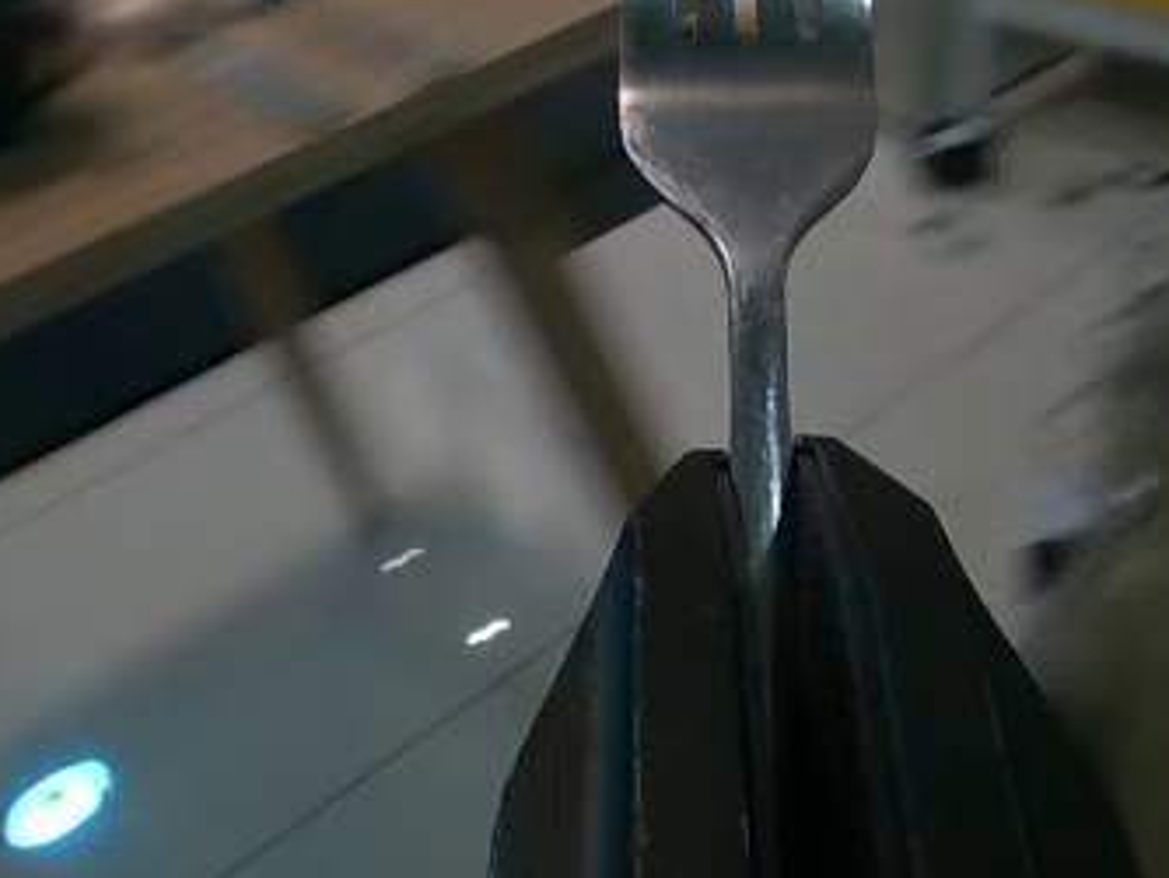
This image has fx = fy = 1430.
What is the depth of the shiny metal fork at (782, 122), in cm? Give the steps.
Real size ~ 2.3 cm
Edge pixels: (621, 122), (873, 122)
Apparent size = 873 - 621 = 252 px
Depth = focal length * real size / apparent size = 1430 * 2.3 / 252 = 13.1 cm
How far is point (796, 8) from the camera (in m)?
0.134
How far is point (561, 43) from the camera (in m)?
0.540
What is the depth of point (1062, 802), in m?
0.072
